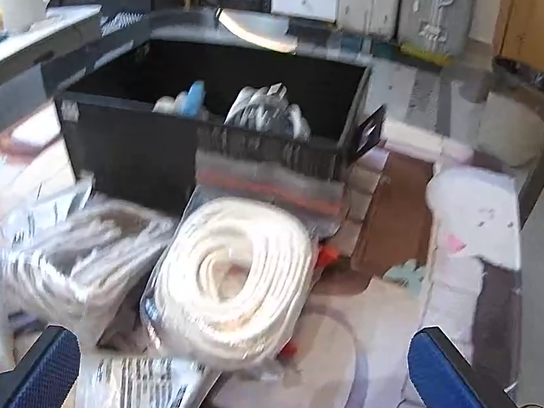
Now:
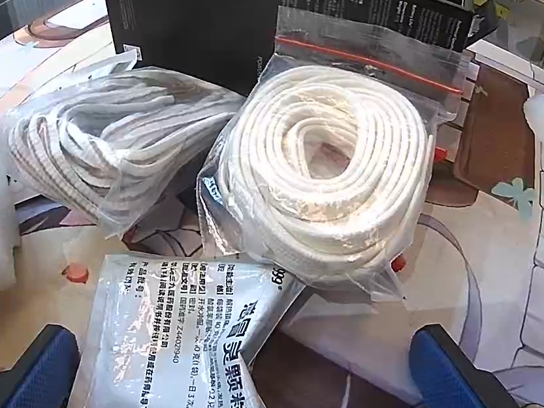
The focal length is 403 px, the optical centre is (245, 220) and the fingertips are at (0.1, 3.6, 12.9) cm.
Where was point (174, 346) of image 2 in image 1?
out of view
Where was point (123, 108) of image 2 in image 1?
[84, 246]
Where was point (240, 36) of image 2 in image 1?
[169, 171]
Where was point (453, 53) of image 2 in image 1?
[331, 181]
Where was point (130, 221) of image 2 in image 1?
[97, 333]
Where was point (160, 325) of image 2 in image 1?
[124, 402]
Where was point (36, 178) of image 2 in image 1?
[26, 304]
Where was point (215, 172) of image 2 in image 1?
[152, 296]
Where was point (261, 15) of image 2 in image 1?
[185, 154]
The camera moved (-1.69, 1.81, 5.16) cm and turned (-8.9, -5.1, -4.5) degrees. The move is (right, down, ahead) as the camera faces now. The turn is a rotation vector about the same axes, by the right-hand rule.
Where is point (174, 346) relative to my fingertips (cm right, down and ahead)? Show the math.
Match in image 1: out of view, so can't triangulate
Estimated depth: about 11.0 cm
Right of the camera: about -2.0 cm
Down from the camera: about 3.6 cm
From the fingertips = (right, down, depth) - fingertips = (-2.0, 3.6, 11.0) - (0.1, 3.6, 12.9) = (-2.1, 0.0, -1.9) cm
Between the fingers? maybe
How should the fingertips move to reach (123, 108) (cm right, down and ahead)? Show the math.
Match in image 1: (84, 246)
Lens distortion: too large to triangulate
Estimated depth: about 12.9 cm
Right of the camera: about -4.2 cm
Down from the camera: about -3.8 cm
From the fingertips = (right, down, depth) - fingertips = (-4.2, -3.8, 12.9) - (0.1, 3.6, 12.9) = (-4.3, -7.4, 0.0) cm
Between the fingers? no
